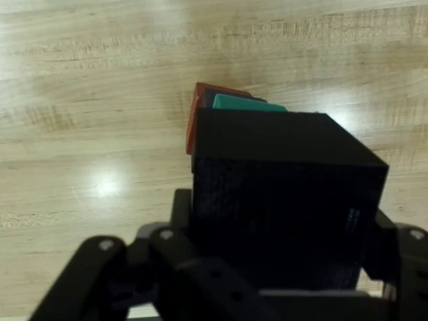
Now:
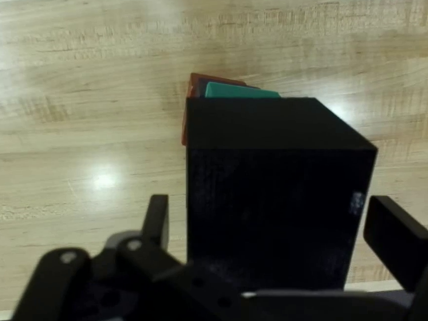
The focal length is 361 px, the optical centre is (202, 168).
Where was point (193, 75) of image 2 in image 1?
[198, 85]
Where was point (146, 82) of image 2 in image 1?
[152, 92]
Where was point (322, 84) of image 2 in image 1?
[326, 94]
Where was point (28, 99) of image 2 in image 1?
[34, 108]
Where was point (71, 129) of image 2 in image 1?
[76, 137]
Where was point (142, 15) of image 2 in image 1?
[148, 26]
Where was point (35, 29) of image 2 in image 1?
[42, 39]
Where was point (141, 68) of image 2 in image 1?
[146, 78]
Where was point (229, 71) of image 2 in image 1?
[233, 81]
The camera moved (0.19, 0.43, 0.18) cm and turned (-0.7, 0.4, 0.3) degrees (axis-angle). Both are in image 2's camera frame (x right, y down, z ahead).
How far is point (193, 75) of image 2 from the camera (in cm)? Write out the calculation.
Match in image 1: (198, 85)
Lens distortion: small
With the camera's turn undone = (198, 85) rotated by (0.7, -0.4, -0.3) degrees = (195, 80)
Disparity in y = 80 - 75 = 5 px, too small to triangulate
Depth ≈ 31.4 cm
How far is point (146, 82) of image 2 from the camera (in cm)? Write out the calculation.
Match in image 1: (152, 92)
Lens distortion: small
With the camera's turn undone = (152, 92) rotated by (0.7, -0.4, -0.3) degrees = (149, 88)
Disparity in y = 88 - 82 = 6 px, too small to triangulate
Depth ≈ 32.2 cm
